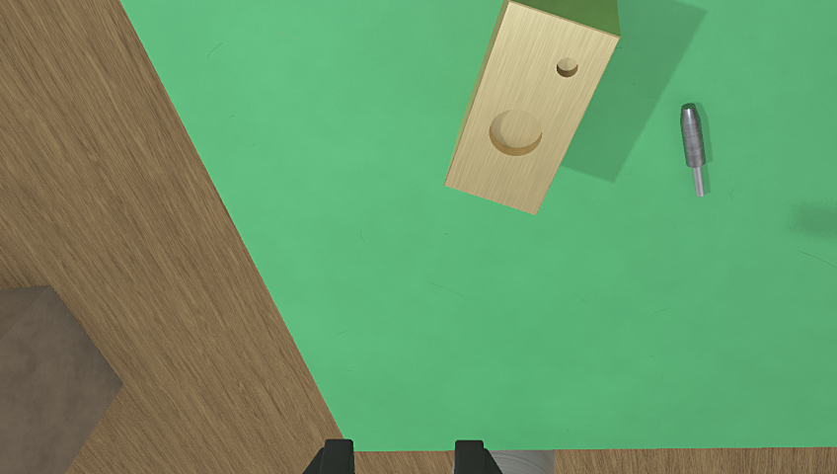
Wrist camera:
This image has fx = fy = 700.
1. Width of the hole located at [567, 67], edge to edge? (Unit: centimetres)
0.7
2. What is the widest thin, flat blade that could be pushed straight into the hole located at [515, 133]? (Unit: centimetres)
2.0
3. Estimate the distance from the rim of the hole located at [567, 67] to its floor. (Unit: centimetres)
0.6
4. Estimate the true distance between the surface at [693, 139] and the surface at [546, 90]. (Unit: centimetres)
8.8
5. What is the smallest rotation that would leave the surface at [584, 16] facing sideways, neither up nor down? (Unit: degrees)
0
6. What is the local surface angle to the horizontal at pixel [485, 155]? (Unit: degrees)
0
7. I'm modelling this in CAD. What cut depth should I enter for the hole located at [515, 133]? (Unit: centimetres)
0.6
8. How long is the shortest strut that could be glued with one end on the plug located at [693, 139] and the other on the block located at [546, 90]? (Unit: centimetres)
4.6
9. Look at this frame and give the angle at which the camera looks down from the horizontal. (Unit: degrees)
51
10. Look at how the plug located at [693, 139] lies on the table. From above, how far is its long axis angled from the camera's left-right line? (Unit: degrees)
70
